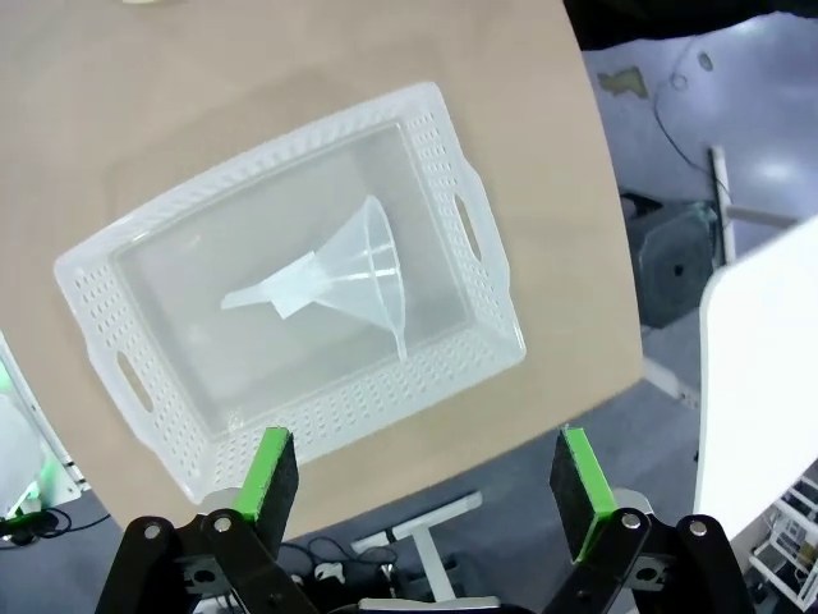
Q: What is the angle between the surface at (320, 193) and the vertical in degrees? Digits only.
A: 90
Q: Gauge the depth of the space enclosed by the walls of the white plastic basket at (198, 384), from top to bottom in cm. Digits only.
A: 7
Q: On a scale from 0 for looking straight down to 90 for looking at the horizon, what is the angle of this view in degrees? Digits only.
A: 20
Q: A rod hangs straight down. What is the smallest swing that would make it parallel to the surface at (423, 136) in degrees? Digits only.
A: 3
